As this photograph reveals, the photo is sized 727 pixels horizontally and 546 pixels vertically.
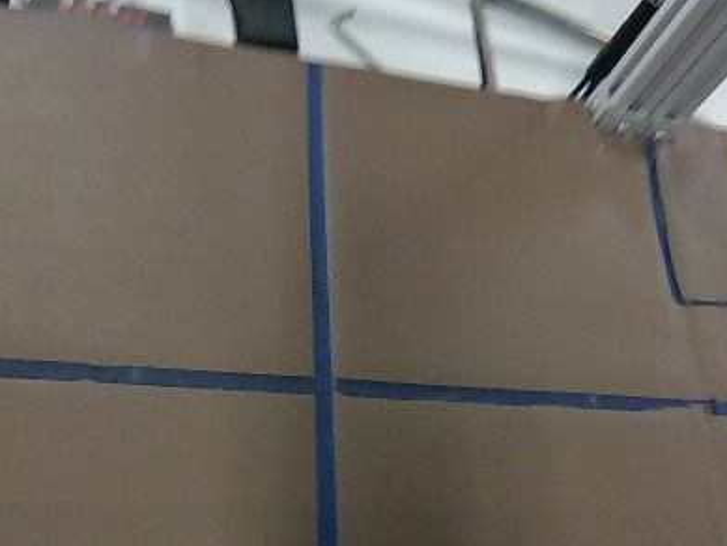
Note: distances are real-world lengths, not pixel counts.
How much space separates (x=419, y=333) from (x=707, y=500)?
0.630 feet

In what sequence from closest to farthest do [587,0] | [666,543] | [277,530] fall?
1. [277,530]
2. [666,543]
3. [587,0]

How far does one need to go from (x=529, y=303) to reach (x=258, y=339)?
0.162 meters

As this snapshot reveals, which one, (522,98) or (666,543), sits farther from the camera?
(522,98)

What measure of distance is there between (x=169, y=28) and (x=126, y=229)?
0.445 ft

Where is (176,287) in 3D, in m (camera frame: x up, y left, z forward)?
(-0.007, 0.097, 0.460)

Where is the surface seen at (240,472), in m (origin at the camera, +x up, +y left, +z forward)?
(-0.098, 0.060, 0.428)

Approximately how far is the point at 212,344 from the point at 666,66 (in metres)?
0.346

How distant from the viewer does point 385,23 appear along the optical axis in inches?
25.76

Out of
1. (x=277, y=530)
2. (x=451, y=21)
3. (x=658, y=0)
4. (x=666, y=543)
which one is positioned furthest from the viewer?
(x=451, y=21)

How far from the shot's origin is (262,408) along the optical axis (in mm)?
444

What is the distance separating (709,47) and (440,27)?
207 millimetres

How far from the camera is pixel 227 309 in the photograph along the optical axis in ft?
1.514

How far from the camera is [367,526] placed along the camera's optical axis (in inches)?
16.97

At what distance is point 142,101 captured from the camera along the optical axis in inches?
19.74

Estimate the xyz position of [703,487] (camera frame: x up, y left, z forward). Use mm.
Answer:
(-124, -196, 485)

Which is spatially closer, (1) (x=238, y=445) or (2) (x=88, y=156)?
(1) (x=238, y=445)

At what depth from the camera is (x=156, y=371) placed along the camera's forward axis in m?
0.439

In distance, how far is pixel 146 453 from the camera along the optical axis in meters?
0.421

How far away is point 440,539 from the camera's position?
1.433 feet

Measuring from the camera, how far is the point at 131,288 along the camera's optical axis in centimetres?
45.4

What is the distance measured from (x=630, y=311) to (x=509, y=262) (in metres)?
0.083
